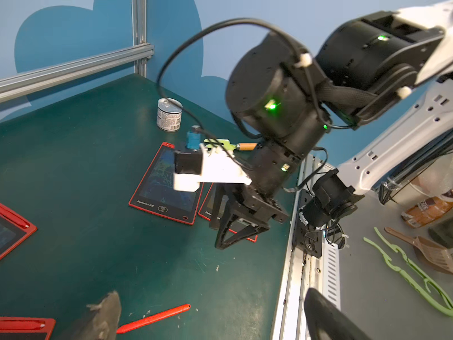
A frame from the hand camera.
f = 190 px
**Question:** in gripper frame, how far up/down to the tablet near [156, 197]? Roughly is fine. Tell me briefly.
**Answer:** You'd move 126 millimeters down.

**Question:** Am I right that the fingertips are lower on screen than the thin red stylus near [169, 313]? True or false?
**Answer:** False.

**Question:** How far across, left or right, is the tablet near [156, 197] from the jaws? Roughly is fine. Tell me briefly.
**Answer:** I'd say 124 millimeters to the left.

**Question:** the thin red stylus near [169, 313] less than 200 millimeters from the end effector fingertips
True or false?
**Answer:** False.

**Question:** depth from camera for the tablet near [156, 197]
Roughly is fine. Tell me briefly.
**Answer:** 423 millimeters, roughly.

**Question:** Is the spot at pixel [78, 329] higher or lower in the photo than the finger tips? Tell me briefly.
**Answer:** The spot at pixel [78, 329] is lower in the photo.

